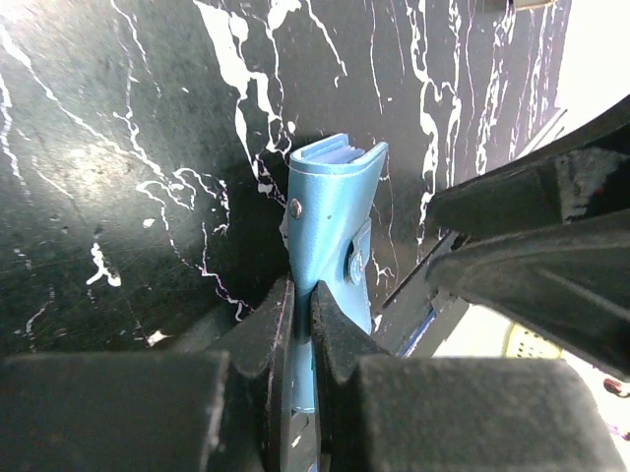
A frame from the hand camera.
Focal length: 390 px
Please report how much more distance separates the camera from pixel (220, 334) than from pixel (252, 54). 0.9 inches
Which of pixel (143, 339) and pixel (618, 239) is at the front, depth-wise? pixel (618, 239)
Give me the range from the camera to pixel (355, 37). 7.1 inches
Between pixel (393, 50) and pixel (231, 297), which is nearer the lens? pixel (231, 297)
